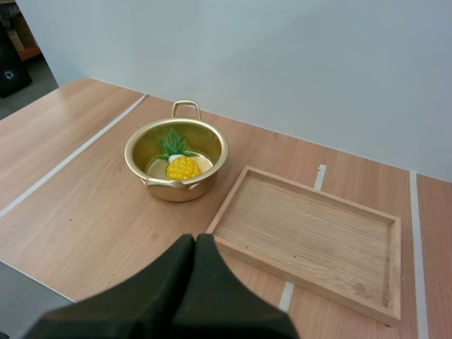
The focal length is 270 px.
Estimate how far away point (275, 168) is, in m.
0.518
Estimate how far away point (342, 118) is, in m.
0.512
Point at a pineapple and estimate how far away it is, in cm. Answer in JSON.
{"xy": [181, 166], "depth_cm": 43.2}
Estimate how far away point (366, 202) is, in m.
0.468
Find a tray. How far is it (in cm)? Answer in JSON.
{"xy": [311, 239], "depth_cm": 40.5}
